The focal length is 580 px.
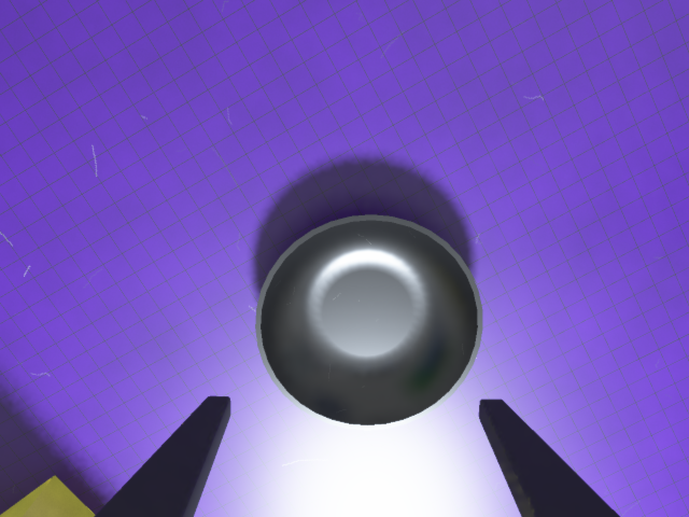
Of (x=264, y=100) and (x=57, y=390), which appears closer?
(x=264, y=100)

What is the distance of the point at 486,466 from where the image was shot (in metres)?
0.383

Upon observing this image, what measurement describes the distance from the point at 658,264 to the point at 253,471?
0.936ft

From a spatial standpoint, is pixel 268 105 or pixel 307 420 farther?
pixel 307 420

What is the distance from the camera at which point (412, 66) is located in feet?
1.057

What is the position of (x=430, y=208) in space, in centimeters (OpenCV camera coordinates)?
(5.0, -2.9, 34.1)

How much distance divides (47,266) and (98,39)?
0.134 meters

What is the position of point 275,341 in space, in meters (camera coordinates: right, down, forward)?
(-0.041, 0.049, 0.339)

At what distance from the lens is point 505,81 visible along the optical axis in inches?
12.79

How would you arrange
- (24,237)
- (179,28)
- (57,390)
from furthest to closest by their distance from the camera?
(57,390), (24,237), (179,28)

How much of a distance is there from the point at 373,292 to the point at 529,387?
11.9 centimetres

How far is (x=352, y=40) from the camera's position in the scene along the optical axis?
1.045 feet

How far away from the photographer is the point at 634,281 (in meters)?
0.354

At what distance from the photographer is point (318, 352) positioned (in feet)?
1.166

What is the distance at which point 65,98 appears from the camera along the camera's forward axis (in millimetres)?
323

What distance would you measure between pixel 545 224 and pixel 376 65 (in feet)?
0.445

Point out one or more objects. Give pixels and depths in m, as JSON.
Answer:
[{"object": "bowl", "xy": [368, 322], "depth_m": 0.353}]

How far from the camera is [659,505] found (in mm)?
392
